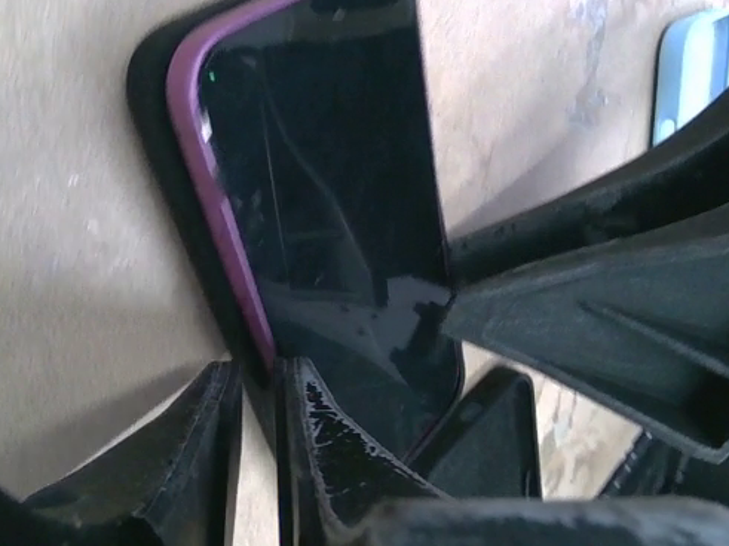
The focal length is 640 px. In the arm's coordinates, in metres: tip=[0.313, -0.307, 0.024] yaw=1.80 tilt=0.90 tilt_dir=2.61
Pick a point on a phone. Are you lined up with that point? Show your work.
Phone: pixel (296, 73)
Where the gripper would land if lowered straight down: (261, 372)
Offset right in the picture ≈ 0.003 m
Offset up in the picture ≈ 0.066 m
Picture right, in the arm's axes = (cos(yaw), sin(yaw)) = (cos(1.80), sin(1.80)) = (-0.227, 0.974)
Picture up, in the arm's axes = (-sin(yaw), cos(yaw)) = (-0.974, -0.227)
Move = offset right × picture right + offset up × picture up = 0.003 × (-0.227, 0.974) + 0.066 × (-0.974, -0.227) = (-0.065, -0.012) m
Target = tip + move = (0.313, -0.307) + (-0.065, -0.012) = (0.248, -0.319) m
Distance to move = √((-0.065)² + (-0.012)²) = 0.066 m
Lined up (within 0.02 m)? 0.066 ≥ 0.02, so no
